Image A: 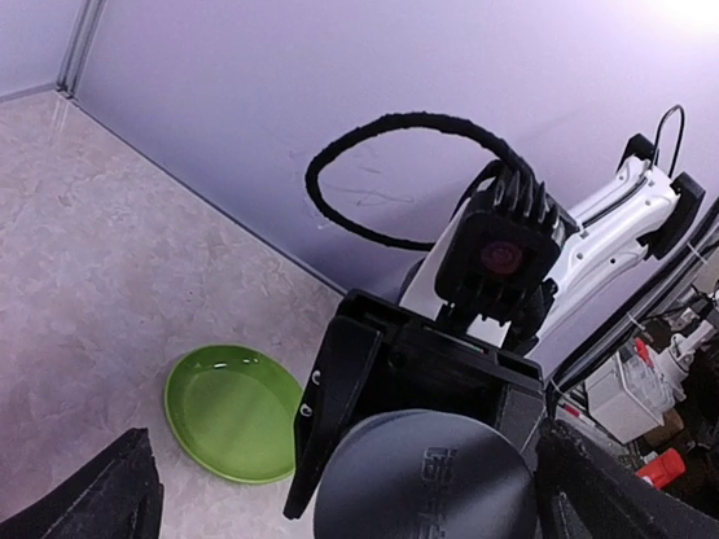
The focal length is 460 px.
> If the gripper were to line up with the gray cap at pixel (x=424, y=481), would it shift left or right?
right
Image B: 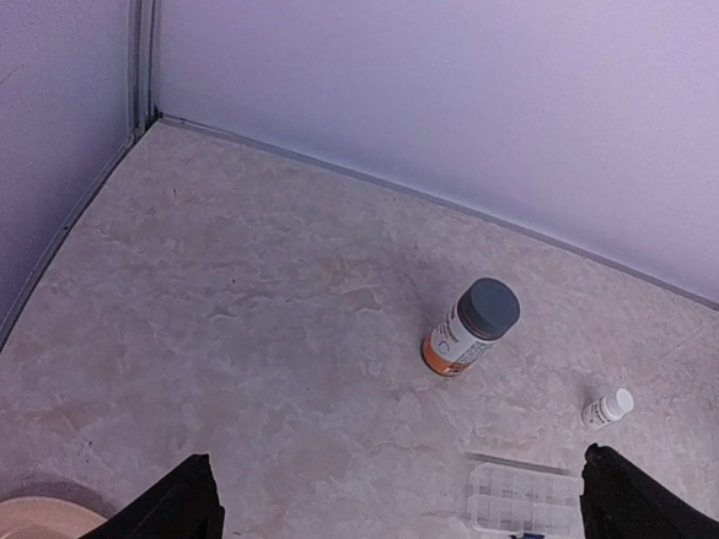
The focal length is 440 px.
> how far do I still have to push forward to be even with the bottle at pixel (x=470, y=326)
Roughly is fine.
around 25 centimeters
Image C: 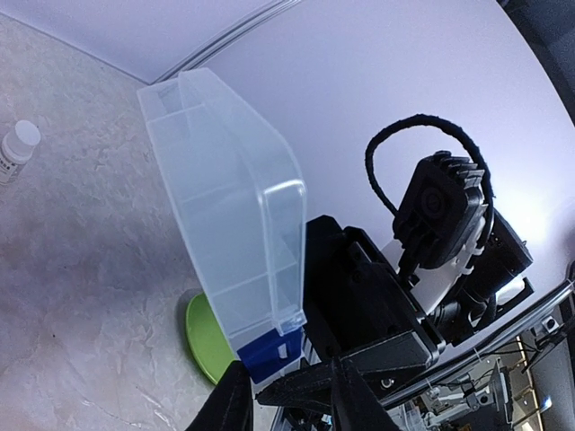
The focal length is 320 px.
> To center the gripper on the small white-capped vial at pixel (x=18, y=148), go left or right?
left
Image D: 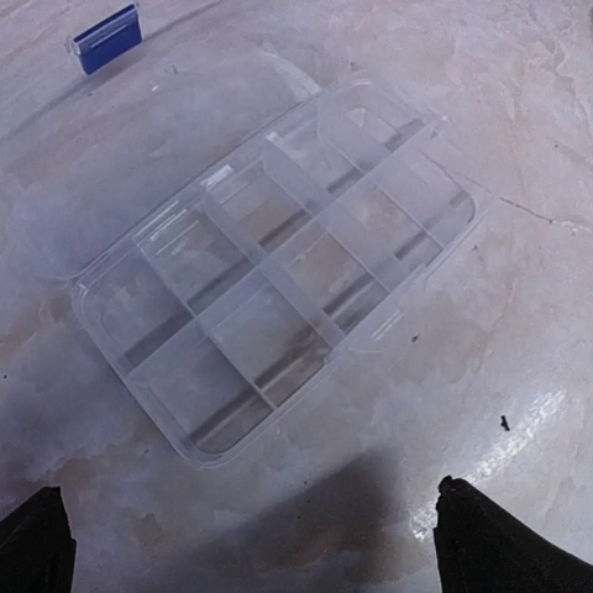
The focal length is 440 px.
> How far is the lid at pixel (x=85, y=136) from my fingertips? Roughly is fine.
around 14 centimeters
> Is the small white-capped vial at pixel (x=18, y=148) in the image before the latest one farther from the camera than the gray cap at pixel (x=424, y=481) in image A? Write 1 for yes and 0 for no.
1
